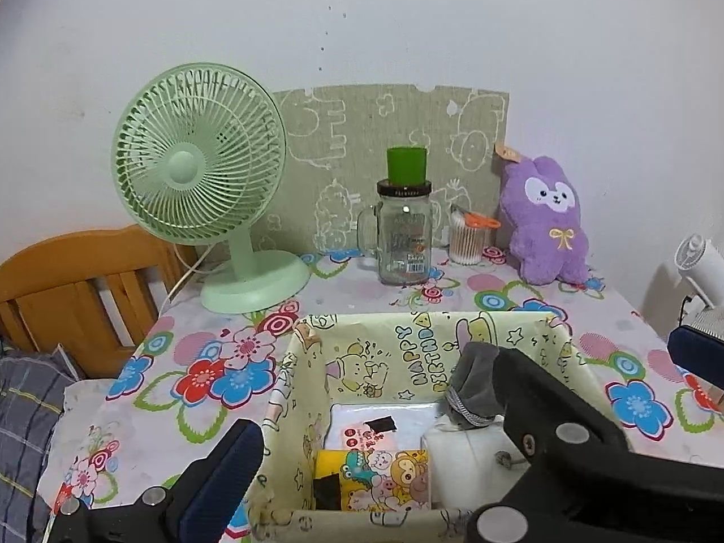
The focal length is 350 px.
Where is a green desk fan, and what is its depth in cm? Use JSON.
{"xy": [198, 149], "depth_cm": 27.3}
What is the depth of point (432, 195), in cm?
56.8
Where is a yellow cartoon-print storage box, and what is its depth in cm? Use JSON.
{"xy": [368, 358], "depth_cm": 26.3}
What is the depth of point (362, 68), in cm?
43.1
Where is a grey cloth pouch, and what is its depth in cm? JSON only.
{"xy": [475, 406], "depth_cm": 22.6}
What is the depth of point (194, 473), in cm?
7.6
